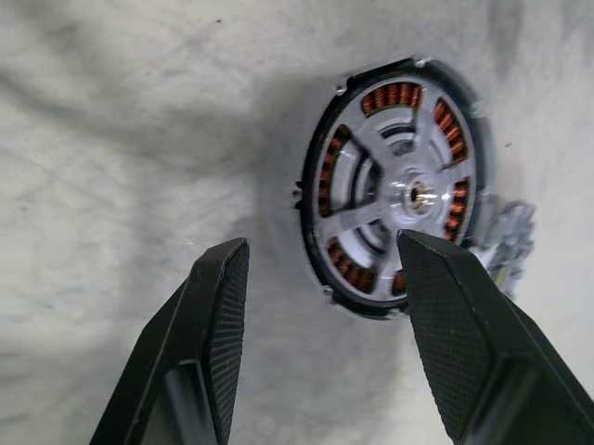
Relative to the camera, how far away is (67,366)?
10.5cm

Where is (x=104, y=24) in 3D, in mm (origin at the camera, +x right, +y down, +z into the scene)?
(-51, -54, 98)

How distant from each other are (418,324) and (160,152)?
8.7 cm

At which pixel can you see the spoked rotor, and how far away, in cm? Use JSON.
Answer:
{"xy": [372, 209], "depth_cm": 13.1}

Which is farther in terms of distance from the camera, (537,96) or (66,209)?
(537,96)

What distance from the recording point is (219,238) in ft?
0.404

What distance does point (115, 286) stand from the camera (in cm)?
10.8

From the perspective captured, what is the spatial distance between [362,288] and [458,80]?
3.54 inches

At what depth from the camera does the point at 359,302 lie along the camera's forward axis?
0.141 m

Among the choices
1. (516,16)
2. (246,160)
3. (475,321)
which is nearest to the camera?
(475,321)

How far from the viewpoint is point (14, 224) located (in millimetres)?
95

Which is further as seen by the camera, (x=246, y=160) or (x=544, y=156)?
(x=544, y=156)

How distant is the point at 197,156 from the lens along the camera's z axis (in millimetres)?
116

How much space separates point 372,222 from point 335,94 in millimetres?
48

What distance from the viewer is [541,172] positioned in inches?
8.28

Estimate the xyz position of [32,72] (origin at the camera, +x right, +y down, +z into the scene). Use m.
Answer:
(-0.066, -0.038, 0.092)

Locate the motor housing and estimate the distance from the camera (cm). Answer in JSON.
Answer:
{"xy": [395, 199], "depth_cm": 13.5}

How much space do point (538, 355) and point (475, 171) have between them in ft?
0.379

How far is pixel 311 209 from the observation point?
0.124 m
